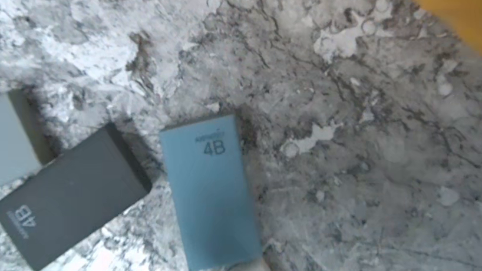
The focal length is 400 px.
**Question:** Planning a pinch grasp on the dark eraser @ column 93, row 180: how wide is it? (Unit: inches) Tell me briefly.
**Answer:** Roughly 1 inch.

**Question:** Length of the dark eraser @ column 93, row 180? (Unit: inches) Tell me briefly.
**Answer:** around 2 inches

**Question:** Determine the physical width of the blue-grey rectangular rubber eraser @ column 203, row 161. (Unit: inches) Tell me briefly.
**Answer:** It's about 1 inch across.

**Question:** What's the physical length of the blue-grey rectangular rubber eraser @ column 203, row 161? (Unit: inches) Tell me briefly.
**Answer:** Roughly 2 inches.

